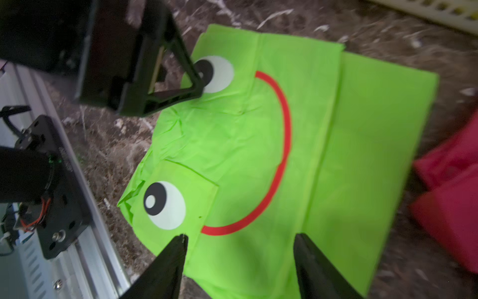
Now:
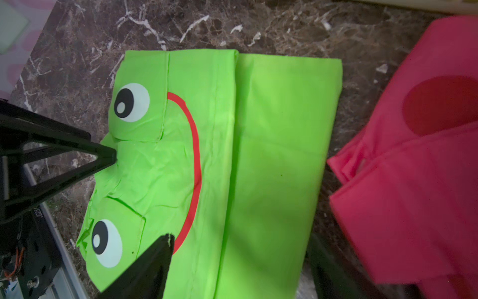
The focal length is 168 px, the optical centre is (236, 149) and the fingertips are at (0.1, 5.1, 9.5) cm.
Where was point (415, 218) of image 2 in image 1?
out of view
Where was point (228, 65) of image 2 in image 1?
[334, 57]
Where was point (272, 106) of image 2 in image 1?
[366, 104]
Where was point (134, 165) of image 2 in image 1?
[207, 133]
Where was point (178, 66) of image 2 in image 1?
[272, 48]
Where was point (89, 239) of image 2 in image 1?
[139, 199]
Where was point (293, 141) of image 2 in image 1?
[384, 136]
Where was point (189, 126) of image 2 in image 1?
[280, 105]
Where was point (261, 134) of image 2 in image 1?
[352, 124]
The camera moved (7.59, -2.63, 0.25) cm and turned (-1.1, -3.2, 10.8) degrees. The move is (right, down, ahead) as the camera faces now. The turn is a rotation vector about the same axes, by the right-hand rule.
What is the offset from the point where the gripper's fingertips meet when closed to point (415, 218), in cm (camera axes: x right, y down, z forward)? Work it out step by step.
In image 1: out of view, so can't triangulate
Depth ≈ 7.8 cm
Right of the camera ≈ 8.4 cm
Down from the camera ≈ 3.0 cm
Offset = (right, down, depth) - fingertips = (8.4, 3.0, 7.8) - (0.1, 5.1, 9.5) = (8.3, -2.1, -1.7) cm
Would closing now pinch that exact spot? no
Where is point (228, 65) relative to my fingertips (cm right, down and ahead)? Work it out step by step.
In image 1: (334, 57)
Lens distortion: small
With the camera's turn undone = (334, 57) rotated by (1.1, 3.2, -10.8) degrees = (328, 31)
Shift in x = 328 - 228 = 100 px
Pixels from centre = 328 - 236 = 92 px
Depth = (focal length * move right - pixels from centre * move ahead) / shift = (168 * 7.59 - 92 * 0.25) / 100 = (1275.12 - 23) / 100 = 1252.12 / 100 = 12.5 cm
Right of the camera ≈ -0.6 cm
Down from the camera ≈ -5.9 cm
Offset = (right, down, depth) - fingertips = (-0.6, -5.9, 12.5) - (0.1, 5.1, 9.5) = (-0.7, -11.0, 3.0) cm
Would closing now pinch that exact spot? no
